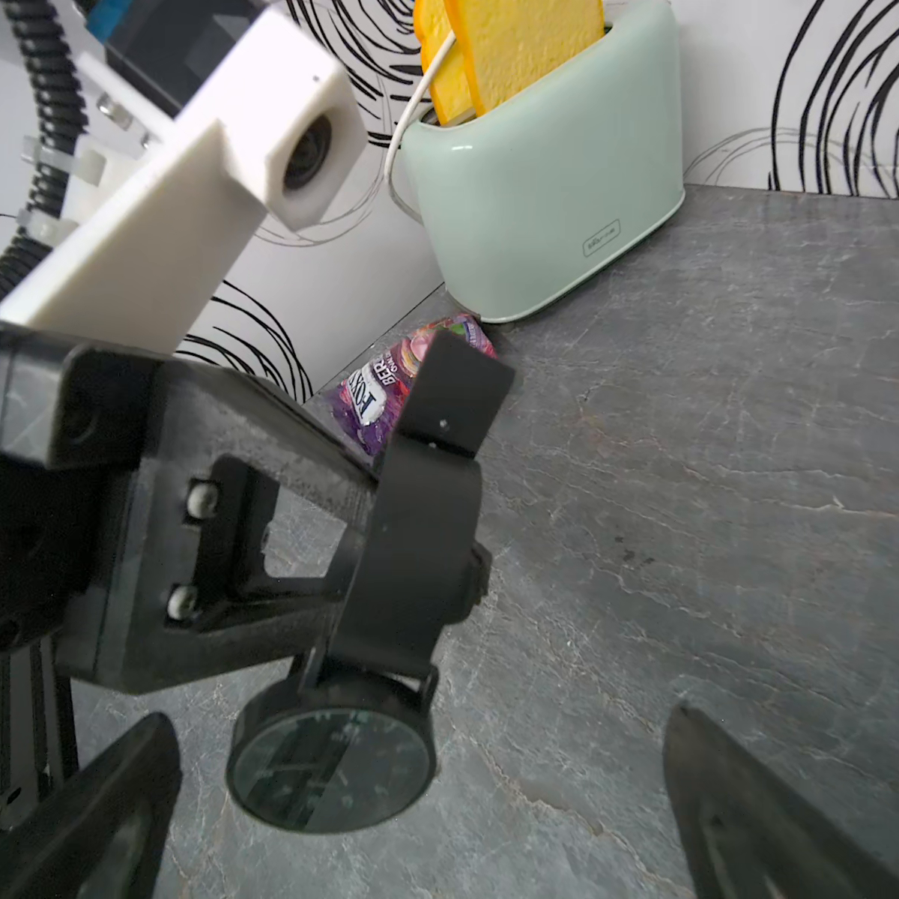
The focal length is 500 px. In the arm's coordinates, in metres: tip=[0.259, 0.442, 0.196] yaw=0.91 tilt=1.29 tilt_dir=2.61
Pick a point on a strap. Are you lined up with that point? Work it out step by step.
Strap: pixel (417, 537)
Going straight down, the gripper lands at: (427, 734)
Gap right in the picture ≈ 0.009 m
Gap up in the picture ≈ 0.025 m
Picture right, in the arm's axes = (cos(yaw), sin(yaw)) = (cos(0.91), sin(0.91)) = (0.614, 0.790)
Picture up, in the arm's axes = (-sin(yaw), cos(yaw)) = (-0.790, 0.614)
Move = gap right * picture right + gap up * picture up = 0.009 * (0.614, 0.790) + 0.025 * (-0.790, 0.614) = (-0.014, 0.022) m
New position = tip + move = (0.259, 0.442) + (-0.014, 0.022) = (0.245, 0.464) m
Distance to move = sqrt((-0.014)^2 + 0.022^2) = 0.026 m
Lined up (within 0.02 m)? 0.026 >= 0.02, so no
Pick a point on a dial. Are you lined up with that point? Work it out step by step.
Dial: pixel (331, 766)
Going straight down, the gripper lands at: (427, 734)
Gap right in the picture ≈ -0.018 m
Gap up in the picture ≈ -0.004 m
Picture right, in the arm's axes = (cos(yaw), sin(yaw)) = (cos(0.91), sin(0.91)) = (0.614, 0.790)
Picture up, in the arm's axes = (-sin(yaw), cos(yaw)) = (-0.790, 0.614)
Move = gap right * picture right + gap up * picture up = -0.018 * (0.614, 0.790) + (-0.004) * (-0.790, 0.614) = (-0.008, -0.017) m
New position = tip + move = (0.259, 0.442) + (-0.008, -0.017) = (0.251, 0.425) m
Distance to move = sqrt((-0.008)^2 + (-0.017)^2) = 0.019 m
Lined up (within 0.02 m)? 0.019 < 0.02, so yes
